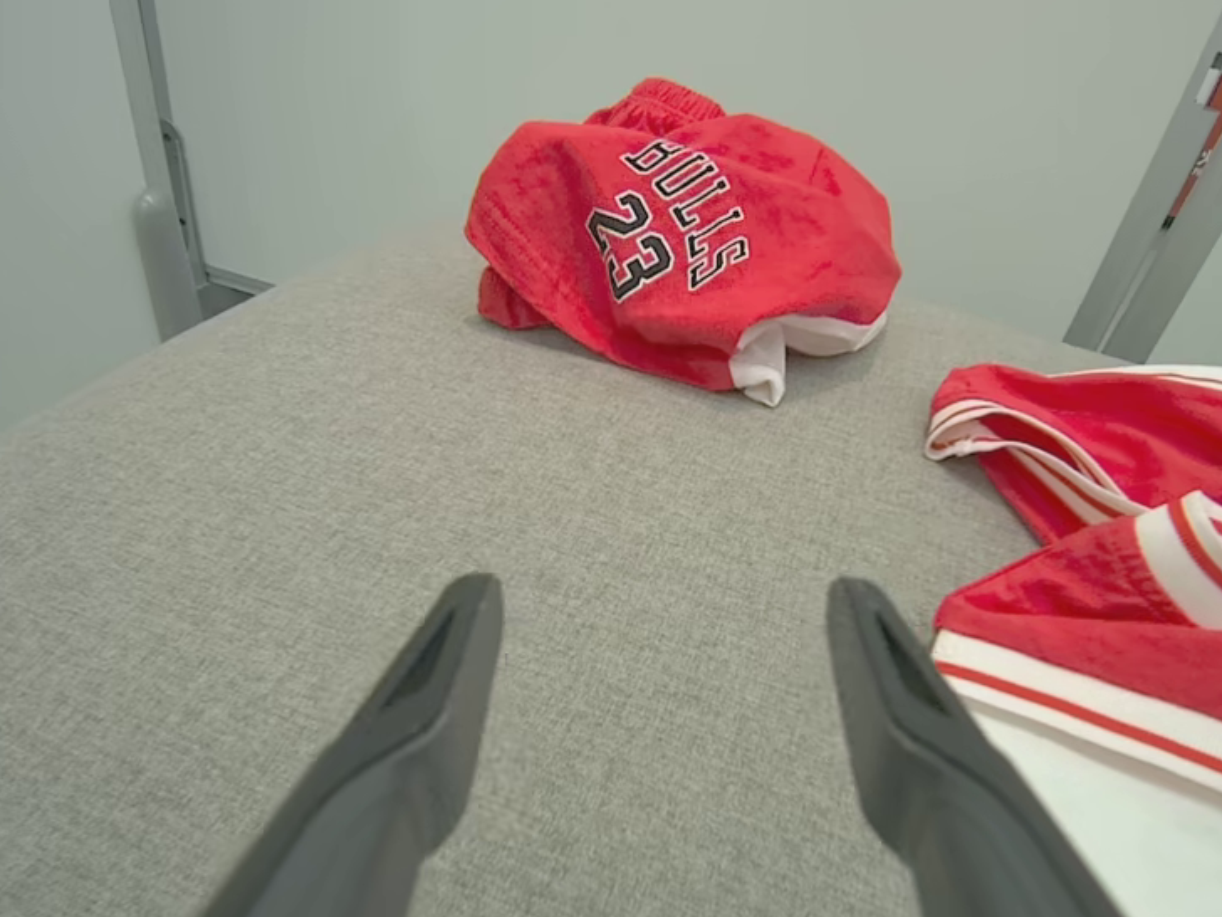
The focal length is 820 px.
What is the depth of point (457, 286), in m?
0.385
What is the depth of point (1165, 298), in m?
0.696
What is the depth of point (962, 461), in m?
0.310
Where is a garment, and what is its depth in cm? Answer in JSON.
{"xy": [680, 230], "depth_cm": 31.3}
